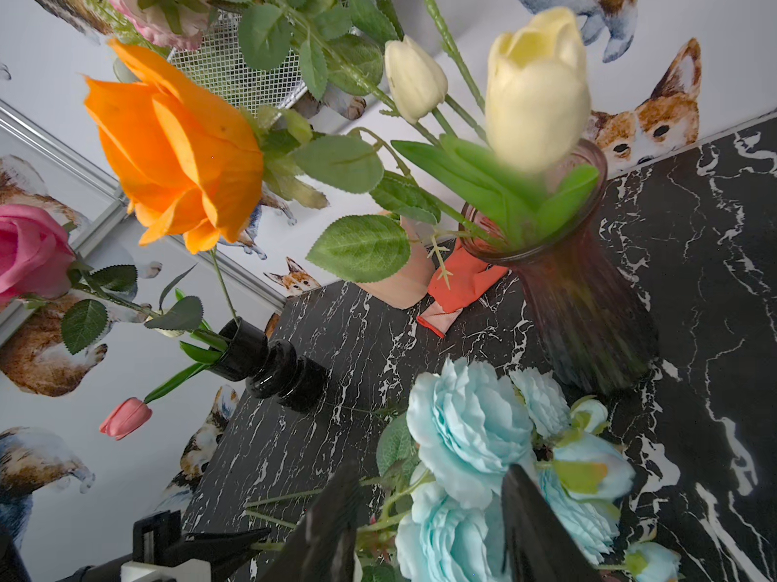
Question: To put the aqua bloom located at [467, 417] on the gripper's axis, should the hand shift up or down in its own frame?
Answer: down

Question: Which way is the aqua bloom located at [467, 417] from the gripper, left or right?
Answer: right

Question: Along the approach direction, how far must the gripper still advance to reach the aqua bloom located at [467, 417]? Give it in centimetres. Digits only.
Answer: 7.0

